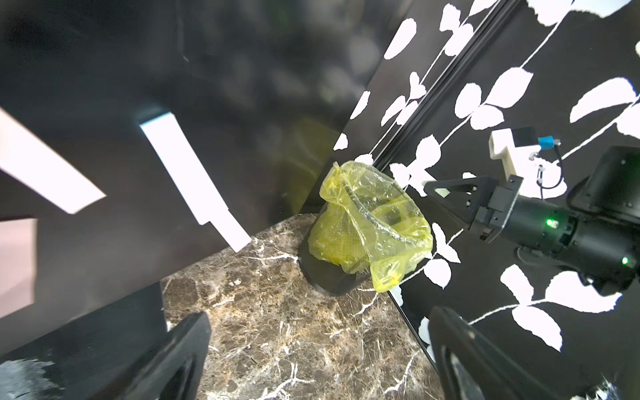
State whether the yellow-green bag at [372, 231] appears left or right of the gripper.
right
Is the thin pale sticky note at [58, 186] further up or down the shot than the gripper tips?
up
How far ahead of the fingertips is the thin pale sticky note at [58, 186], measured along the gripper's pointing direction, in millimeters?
55
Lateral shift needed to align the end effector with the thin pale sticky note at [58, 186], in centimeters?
left 14.9
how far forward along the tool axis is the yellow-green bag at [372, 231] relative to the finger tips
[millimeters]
292
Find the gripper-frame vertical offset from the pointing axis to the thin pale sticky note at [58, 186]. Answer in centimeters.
up 3.3
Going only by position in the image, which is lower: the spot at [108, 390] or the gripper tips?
the spot at [108, 390]
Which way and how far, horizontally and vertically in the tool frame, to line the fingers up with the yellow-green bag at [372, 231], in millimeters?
right 109 / down 164
